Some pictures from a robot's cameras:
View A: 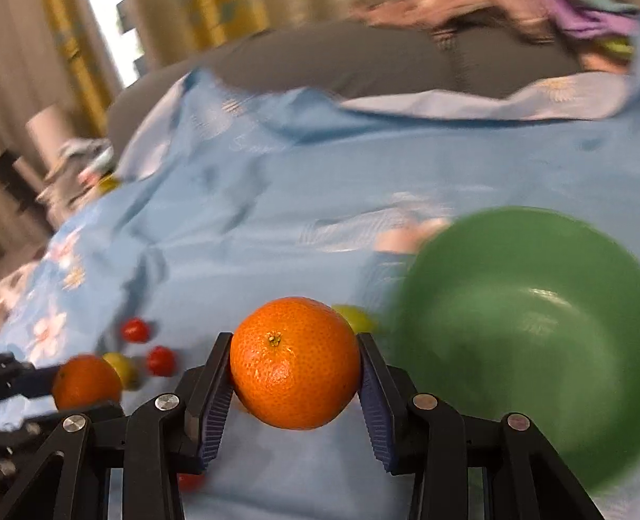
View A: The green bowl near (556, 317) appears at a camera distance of 0.212 m.
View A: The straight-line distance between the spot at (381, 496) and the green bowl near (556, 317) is 0.192 m.
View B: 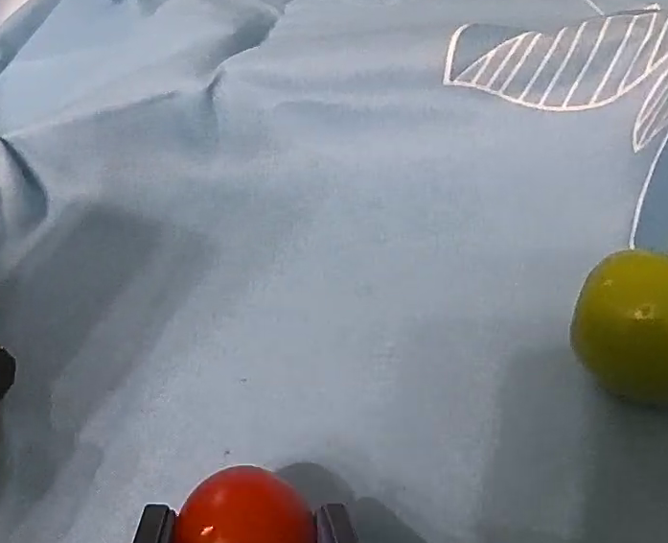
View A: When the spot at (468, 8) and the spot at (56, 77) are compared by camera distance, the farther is the spot at (56, 77).
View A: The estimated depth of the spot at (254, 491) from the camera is 0.175 m.
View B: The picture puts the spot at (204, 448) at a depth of 0.143 m.
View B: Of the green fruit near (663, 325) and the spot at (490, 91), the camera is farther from the spot at (490, 91).
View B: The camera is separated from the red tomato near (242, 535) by 0.099 m.
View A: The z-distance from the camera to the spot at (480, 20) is 0.409 m.
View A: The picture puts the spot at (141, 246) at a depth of 0.355 m.
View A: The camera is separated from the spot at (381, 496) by 0.141 m.
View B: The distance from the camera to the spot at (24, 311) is 0.195 m.
